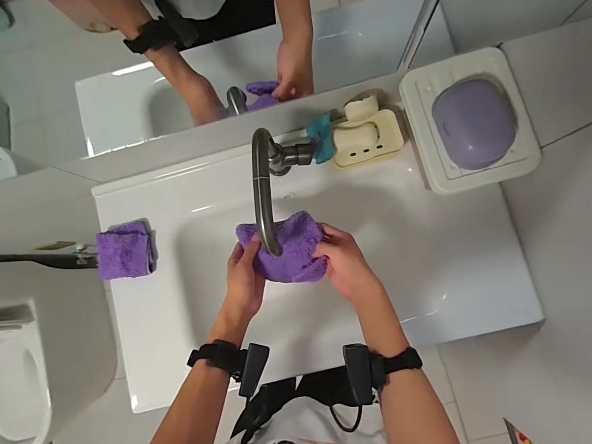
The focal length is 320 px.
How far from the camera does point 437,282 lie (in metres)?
0.669

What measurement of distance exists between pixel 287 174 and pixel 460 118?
0.328 metres

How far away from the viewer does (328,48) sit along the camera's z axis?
65.9 centimetres

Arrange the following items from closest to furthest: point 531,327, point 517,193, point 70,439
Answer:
1. point 517,193
2. point 531,327
3. point 70,439

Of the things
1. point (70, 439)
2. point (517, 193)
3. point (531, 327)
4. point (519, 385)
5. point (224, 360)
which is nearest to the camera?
point (224, 360)

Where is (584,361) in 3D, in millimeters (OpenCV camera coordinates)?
(464, 225, 512)

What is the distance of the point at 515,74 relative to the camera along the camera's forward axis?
49.3cm

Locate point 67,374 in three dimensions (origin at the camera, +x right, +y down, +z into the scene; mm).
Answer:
(-911, 606, 1267)

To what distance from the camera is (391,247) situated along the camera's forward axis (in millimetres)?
731

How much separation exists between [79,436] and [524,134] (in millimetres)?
1828

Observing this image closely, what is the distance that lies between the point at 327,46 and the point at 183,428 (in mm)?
696

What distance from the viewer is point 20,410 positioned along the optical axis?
1.099 m

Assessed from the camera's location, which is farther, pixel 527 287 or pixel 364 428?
pixel 527 287

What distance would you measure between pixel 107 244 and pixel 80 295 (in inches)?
33.27

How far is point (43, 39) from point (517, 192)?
197.8cm

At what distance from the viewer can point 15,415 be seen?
108.0 cm

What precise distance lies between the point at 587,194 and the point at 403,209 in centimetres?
30.4

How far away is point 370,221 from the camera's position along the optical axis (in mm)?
746

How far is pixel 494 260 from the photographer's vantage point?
61.6 centimetres

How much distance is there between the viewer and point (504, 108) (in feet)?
1.493

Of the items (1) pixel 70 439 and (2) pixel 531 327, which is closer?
(2) pixel 531 327

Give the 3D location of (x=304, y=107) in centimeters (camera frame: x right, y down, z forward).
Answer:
(1.5, -20.7, 57.5)
